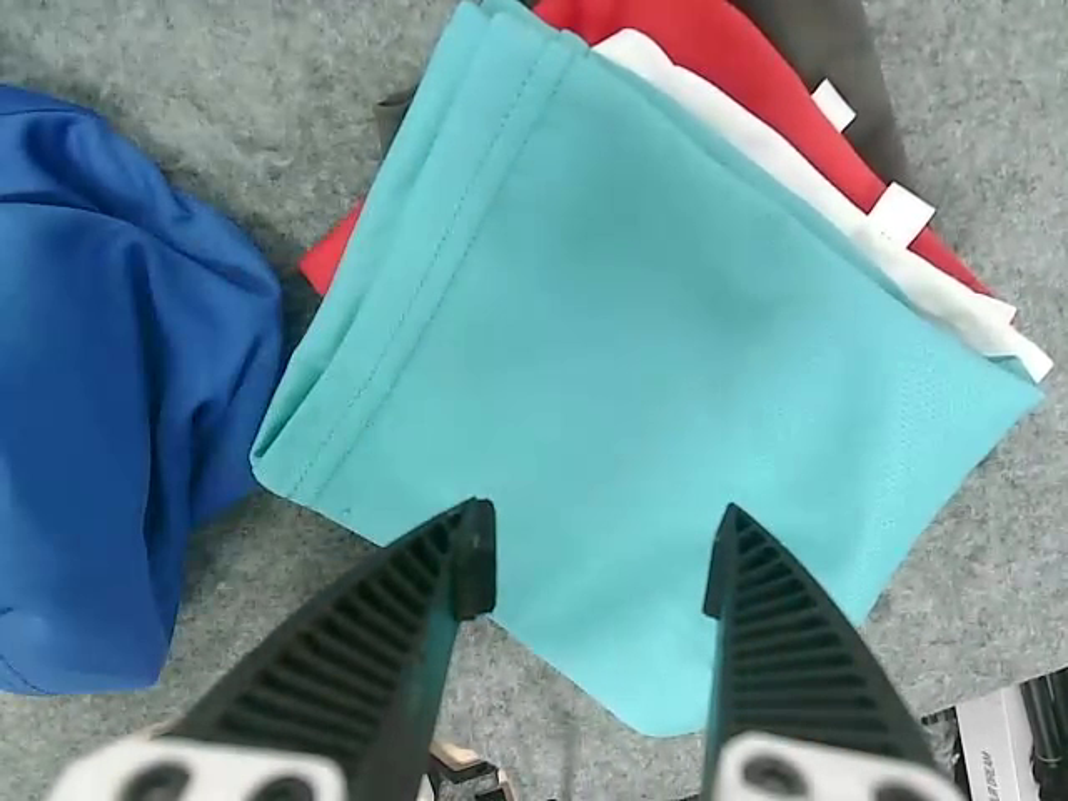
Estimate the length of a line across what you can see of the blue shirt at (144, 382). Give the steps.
True size ≈ 15.1 cm
Endpoints: (144, 156), (144, 688)
Size in pixels = 688 − 156 = 532 px
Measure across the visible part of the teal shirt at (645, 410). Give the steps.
True size ≈ 15.6 cm
Endpoints: (361, 223), (891, 571)
Size in pixels = √((891 − 361)² + (571 − 223)²) = 634 px
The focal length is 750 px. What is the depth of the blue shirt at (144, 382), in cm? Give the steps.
Depth = focal length × true size / size in pixels = 750 × 15.1 / 532 = 21.3 cm
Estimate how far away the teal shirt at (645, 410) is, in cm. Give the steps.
Depth = focal length × true size / size in pixels = 750 × 15.6 / 634 = 18.5 cm
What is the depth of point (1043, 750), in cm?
111.5
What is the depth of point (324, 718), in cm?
8.4
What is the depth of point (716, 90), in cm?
20.7
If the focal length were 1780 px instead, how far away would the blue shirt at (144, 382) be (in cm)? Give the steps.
Depth = focal length × true size / size in pixels = 1780 × 15.1 / 532 = 50.5 cm
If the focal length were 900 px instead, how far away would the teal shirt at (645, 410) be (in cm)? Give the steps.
Depth = focal length × true size / size in pixels = 900 × 15.6 / 634 = 22.1 cm
